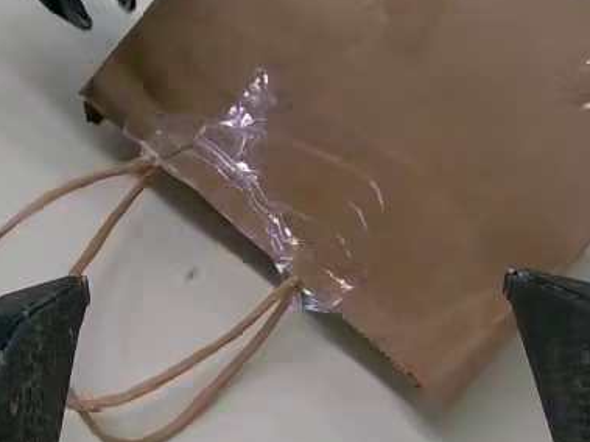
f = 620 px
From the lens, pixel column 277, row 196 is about 22.8 centimetres away.
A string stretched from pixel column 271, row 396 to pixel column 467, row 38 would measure 13.8 centimetres.
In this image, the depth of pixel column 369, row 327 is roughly 20.5 centimetres.
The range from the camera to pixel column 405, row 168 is 21.5 centimetres.
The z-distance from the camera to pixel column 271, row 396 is 20.0 centimetres.
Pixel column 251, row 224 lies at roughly 22.7 centimetres from the camera.
